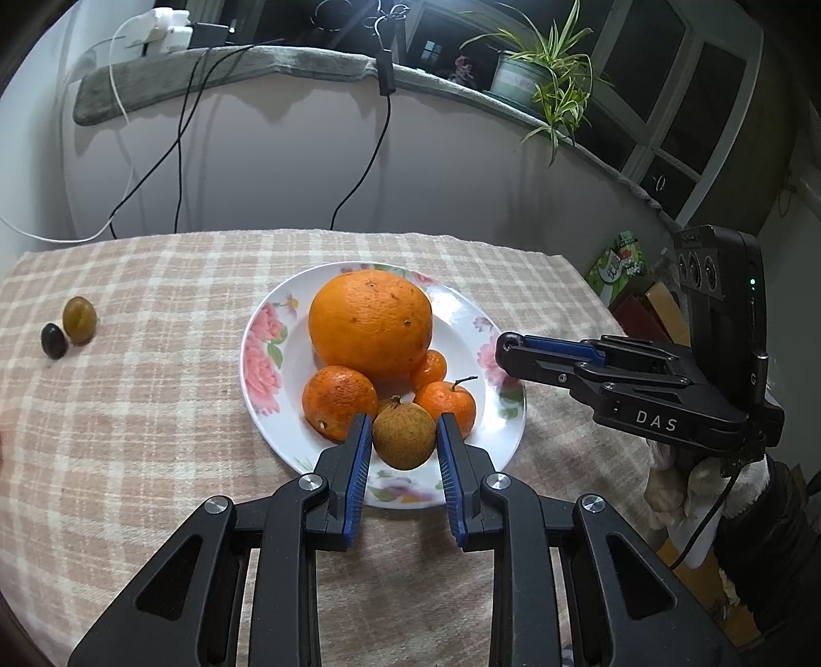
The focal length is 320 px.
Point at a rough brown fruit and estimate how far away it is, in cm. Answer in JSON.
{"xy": [337, 392], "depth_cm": 15.0}
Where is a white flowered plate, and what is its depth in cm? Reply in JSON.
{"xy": [277, 359], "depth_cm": 17.5}
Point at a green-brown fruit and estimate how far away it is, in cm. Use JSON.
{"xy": [403, 429], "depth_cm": 11.7}
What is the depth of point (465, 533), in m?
0.066
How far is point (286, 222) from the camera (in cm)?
45.3
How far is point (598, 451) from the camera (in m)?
0.222
